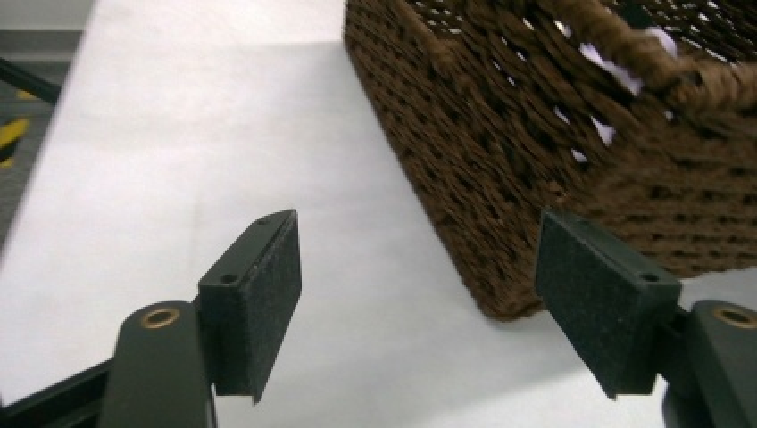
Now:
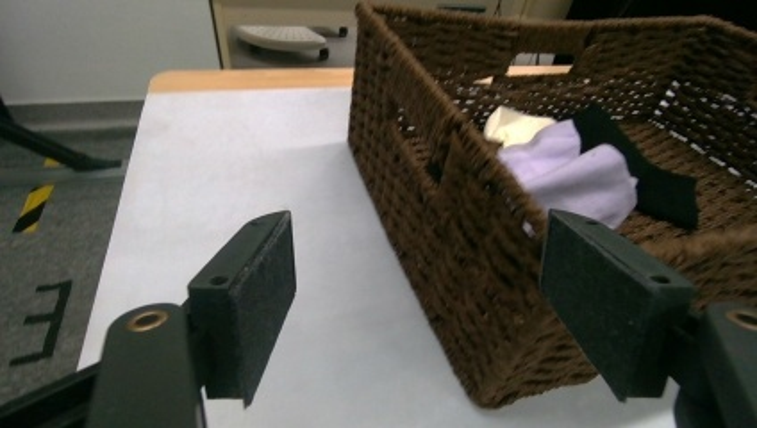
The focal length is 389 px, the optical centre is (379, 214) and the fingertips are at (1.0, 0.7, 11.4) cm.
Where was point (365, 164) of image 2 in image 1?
[362, 59]
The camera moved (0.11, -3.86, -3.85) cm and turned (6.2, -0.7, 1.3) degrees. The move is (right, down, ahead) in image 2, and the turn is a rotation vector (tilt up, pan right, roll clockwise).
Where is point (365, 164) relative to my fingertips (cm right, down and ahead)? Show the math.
Match in image 1: (362, 59)
Lens distortion: small
Corrected for the turn = (362, 59) rotated by (-6.2, 0.7, -1.3) degrees = (364, 106)
Disparity in y = 106 - 164 = -58 px
Pixels from centre = 106 - 214 = -108 px
Depth = (focal length * move down - pixels from centre * move ahead) / disparity = (389 * (-3.86) - (-108) * (-3.85)) / (-58) = (-1501.54 - 415.8) / (-58) = -1917.34 / (-58) = 33.1 cm
Right of the camera = (x - centre x) * depth / focal length = (365 - 379) * 33.1 / 389 = -1.2 cm
Down from the camera = (y - centre y) * depth / focal length = (164 - 214) * 33.1 / 389 = -4.3 cm
Offset = (right, down, depth) - fingertips = (-1.2, -4.3, 33.1) - (1.0, 0.7, 11.4) = (-2.2, -5.0, 21.7) cm
Would the fingertips close on that exact spot? no
